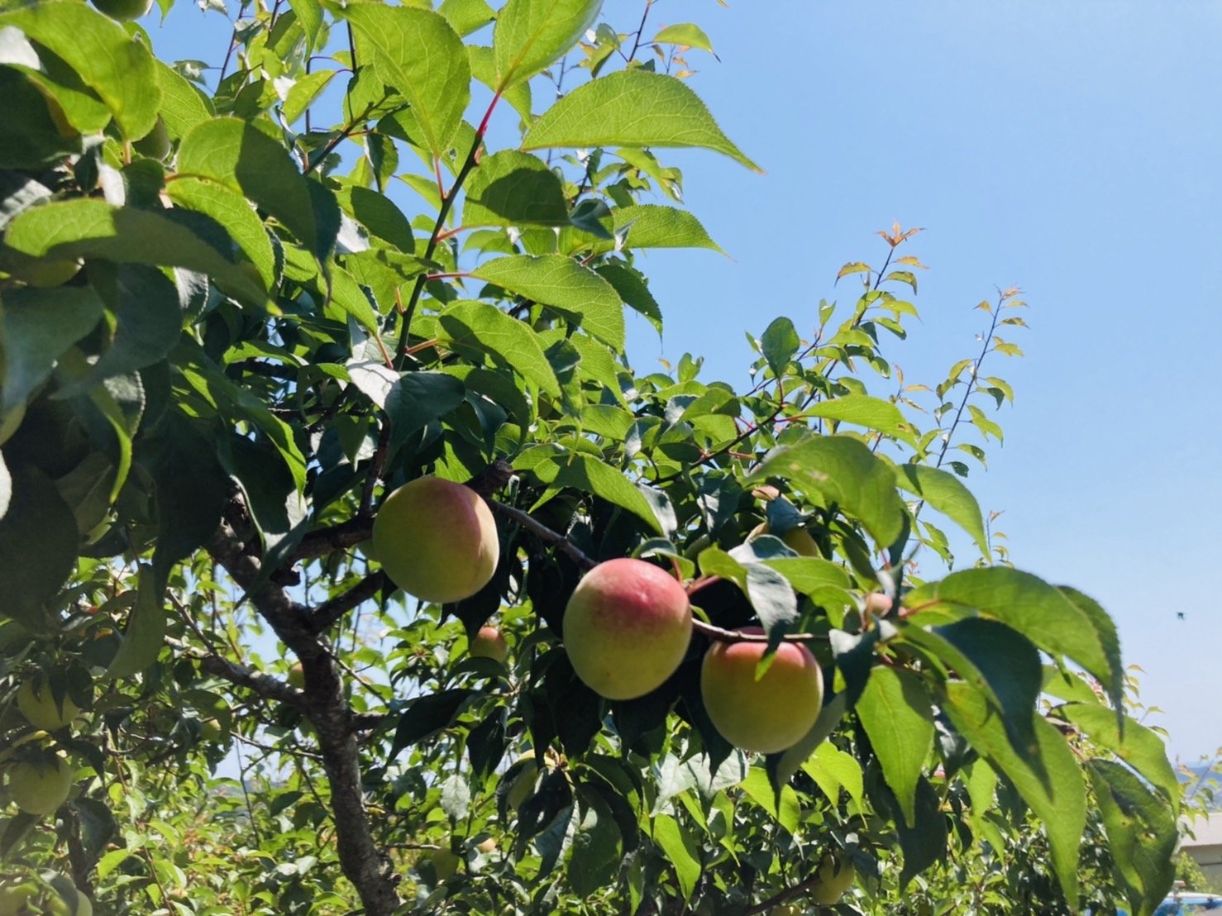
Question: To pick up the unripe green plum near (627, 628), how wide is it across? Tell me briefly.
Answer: It measures about 3.9 cm.

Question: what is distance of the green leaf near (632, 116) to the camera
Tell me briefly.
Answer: Its depth is about 36.2 cm.

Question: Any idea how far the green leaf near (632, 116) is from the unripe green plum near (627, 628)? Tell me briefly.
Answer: Estimated: 15.0 cm.

